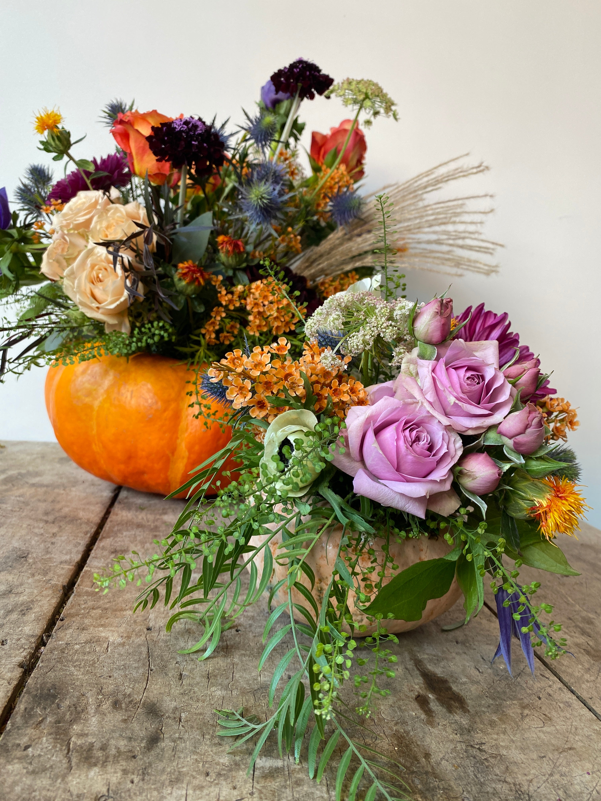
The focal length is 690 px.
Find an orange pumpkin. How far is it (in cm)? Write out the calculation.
Pixel: (132, 420)
Opposite edges: (46, 387), (230, 465)
Span in pixels = √((230 - 46)² + (465 - 387)²) = 200 px
Actual span ≈ 19.3 cm
Depth = focal length × actual span / span in pixels = 690 × 19.3 / 200 = 66.6 cm
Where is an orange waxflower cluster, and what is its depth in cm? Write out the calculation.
Pixel: (288, 378)
Opposite edges: (207, 371), (363, 388)
Span in pixels = √((363 - 207)² + (388 - 371)²) = 157 px
Actual span ≈ 9.6 cm
Depth = focal length × actual span / span in pixels = 690 × 9.6 / 157 = 42.2 cm
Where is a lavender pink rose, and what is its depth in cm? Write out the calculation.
Pixel: (401, 456)
Opposite edges: (349, 409), (457, 507)
Span in pixels = √((457 - 349)² + (507 - 409)²) = 146 px
Actual span ≈ 8.3 cm
Depth = focal length × actual span / span in pixels = 690 × 8.3 / 146 = 39.2 cm
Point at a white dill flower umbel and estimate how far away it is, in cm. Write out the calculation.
Pixel: (362, 321)
Opposite edges: (307, 320), (408, 321)
Span in pixels = √((408 - 307)² + (321 - 320)²) = 101 px
Actual span ≈ 6.7 cm
Depth = focal length × actual span / span in pixels = 690 × 6.7 / 101 = 45.8 cm
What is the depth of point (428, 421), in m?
0.404
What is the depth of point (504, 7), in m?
0.883
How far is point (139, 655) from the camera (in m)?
0.437
